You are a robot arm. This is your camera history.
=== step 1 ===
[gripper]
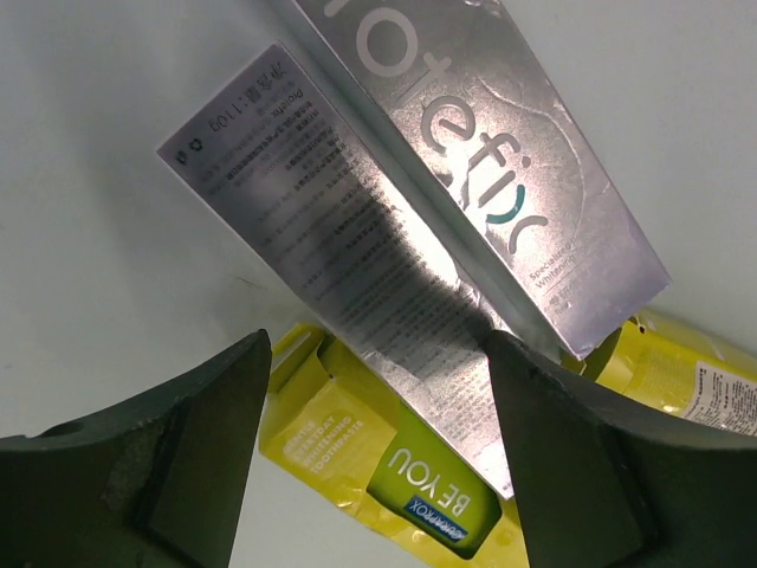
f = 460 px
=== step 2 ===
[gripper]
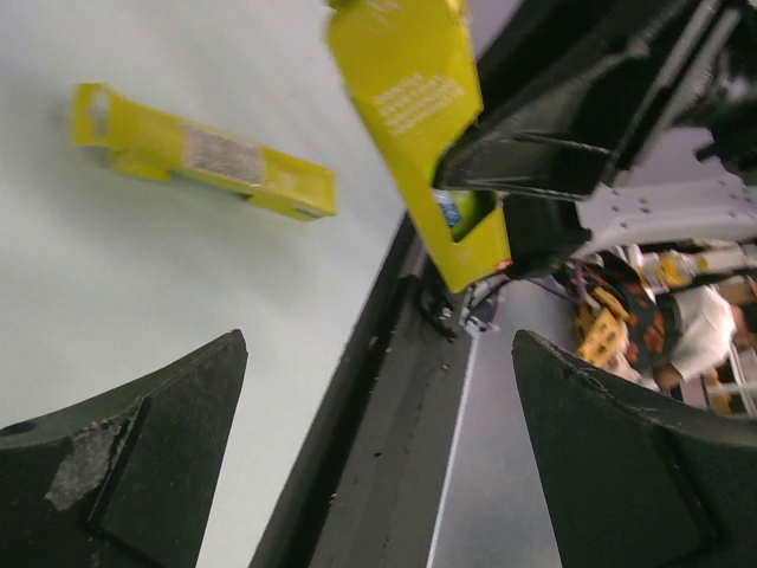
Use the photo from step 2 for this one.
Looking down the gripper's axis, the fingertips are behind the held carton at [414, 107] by 51 mm.
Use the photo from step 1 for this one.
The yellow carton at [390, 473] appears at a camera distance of 173 mm.
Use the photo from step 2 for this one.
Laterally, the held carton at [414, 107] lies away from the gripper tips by 12 mm to the right.
